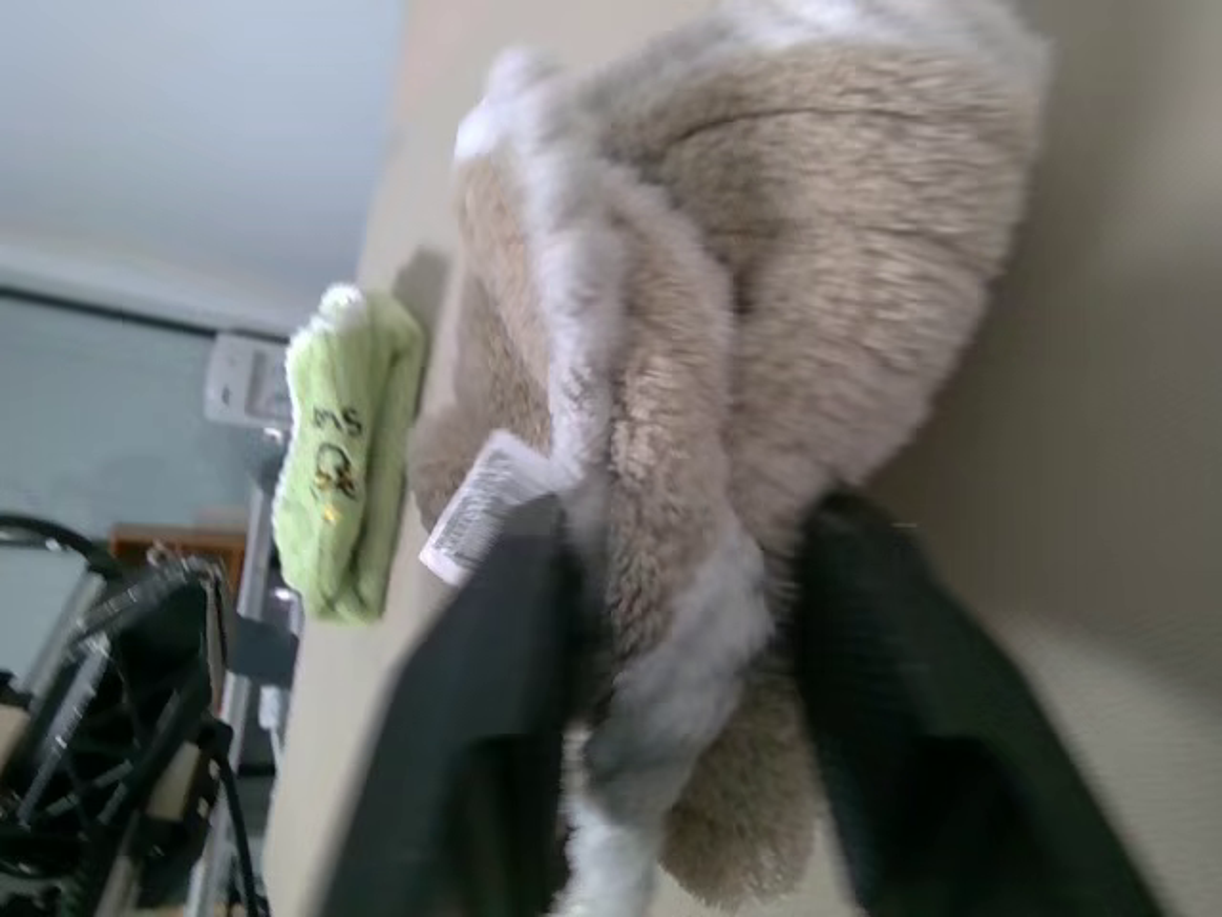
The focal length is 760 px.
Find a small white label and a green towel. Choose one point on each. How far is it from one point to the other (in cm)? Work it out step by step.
Small white label: pixel (506, 476), depth ~ 11.3 cm
Green towel: pixel (358, 354), depth ~ 36.0 cm
Offset in the image plane ~ 11.5 cm
Depth offset = 36.0 - 11.3 = 24.7 cm
Distance = sqrt(offset in the image plane**2 + depth offset**2) = sqrt(11.5**2 + 24.7**2) = 27.2 cm
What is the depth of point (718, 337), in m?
0.08
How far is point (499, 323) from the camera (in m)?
0.12
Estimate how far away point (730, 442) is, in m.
0.08
